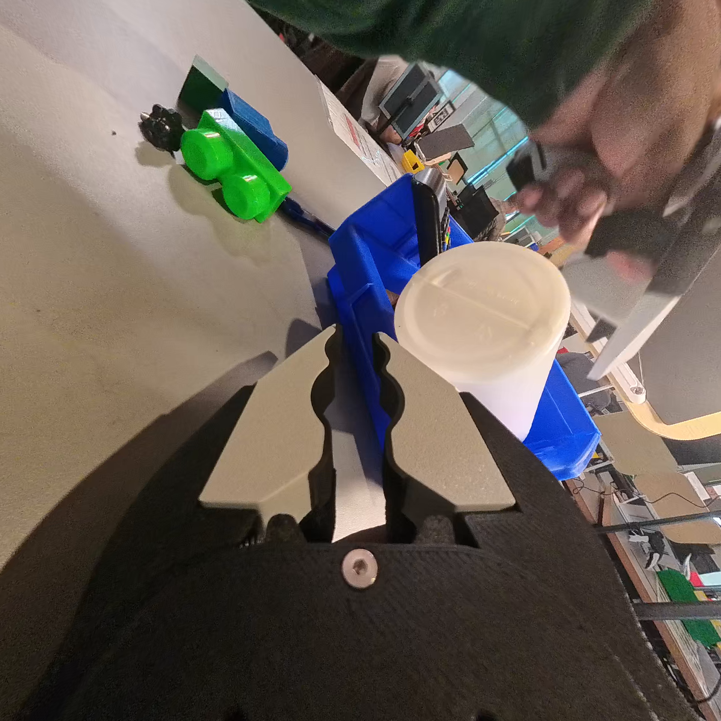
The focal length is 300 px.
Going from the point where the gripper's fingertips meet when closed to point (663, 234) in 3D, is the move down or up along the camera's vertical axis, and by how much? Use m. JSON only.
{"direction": "up", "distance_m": 0.052}

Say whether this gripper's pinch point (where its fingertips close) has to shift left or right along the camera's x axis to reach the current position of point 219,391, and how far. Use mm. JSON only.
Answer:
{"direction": "left", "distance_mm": 65}

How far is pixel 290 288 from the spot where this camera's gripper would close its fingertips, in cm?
9.2

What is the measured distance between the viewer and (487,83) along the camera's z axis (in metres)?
0.20

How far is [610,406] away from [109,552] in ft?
6.88

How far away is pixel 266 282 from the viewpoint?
20.4 cm

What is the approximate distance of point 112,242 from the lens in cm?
13.9

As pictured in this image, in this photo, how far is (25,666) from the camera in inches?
2.86

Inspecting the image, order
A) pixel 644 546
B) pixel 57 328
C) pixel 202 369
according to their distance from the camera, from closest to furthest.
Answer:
pixel 57 328 < pixel 202 369 < pixel 644 546

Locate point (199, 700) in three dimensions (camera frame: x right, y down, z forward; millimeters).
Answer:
(-20, 42, 38)

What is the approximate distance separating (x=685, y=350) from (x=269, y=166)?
56.7 centimetres

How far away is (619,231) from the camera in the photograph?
179mm

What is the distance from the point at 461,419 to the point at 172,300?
0.14m

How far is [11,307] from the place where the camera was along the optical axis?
102 millimetres

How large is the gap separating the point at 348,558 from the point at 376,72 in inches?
96.60

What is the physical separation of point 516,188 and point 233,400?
249mm

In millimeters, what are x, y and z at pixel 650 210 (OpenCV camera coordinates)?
(163, -84, 170)

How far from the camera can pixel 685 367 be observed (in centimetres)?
41.3

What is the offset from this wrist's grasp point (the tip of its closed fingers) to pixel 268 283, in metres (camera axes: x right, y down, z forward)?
(-0.061, -0.037, 0.053)

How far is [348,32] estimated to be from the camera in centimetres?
17.7

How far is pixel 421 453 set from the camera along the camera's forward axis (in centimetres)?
7.5

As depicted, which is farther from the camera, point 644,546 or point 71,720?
point 644,546

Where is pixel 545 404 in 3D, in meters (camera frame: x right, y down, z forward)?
(0.229, 0.055, 0.375)

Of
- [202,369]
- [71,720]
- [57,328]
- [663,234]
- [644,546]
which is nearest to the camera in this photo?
[71,720]

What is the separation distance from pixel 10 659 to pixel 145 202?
0.18 metres

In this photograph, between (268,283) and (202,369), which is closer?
(202,369)
